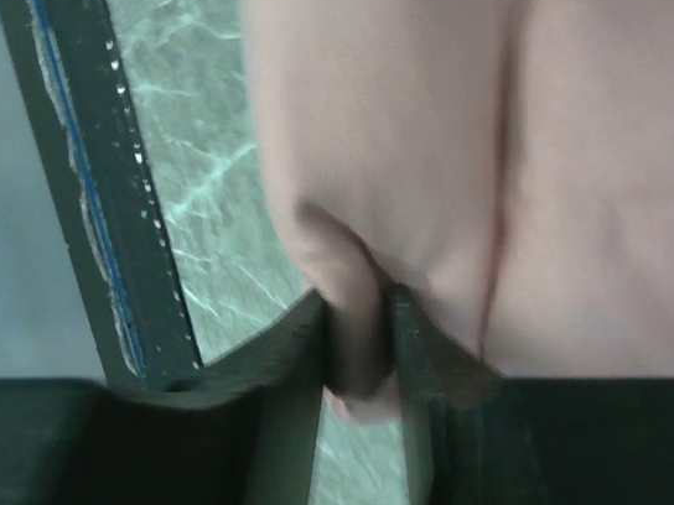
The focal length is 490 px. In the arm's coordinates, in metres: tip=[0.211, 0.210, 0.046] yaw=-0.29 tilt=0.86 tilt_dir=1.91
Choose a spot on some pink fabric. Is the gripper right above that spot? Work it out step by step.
Pink fabric: pixel (511, 130)
Where the gripper would land: (417, 271)
Error right in the picture ≈ 0.033 m
Error up in the picture ≈ 0.050 m
Picture right, in the arm's axes = (cos(yaw), sin(yaw)) = (cos(-0.29), sin(-0.29)) = (0.958, -0.286)
Picture up, in the arm's axes = (-sin(yaw), cos(yaw)) = (0.286, 0.958)
Move = error right × picture right + error up × picture up = 0.033 × (0.958, -0.286) + 0.050 × (0.286, 0.958) = (0.046, 0.038) m
Target = tip + move = (0.211, 0.210) + (0.046, 0.038) = (0.257, 0.248) m
Length of the move = √(0.046² + 0.038²) = 0.060 m
Lined up (within 0.02 m)? 0.060 ≥ 0.02, so no
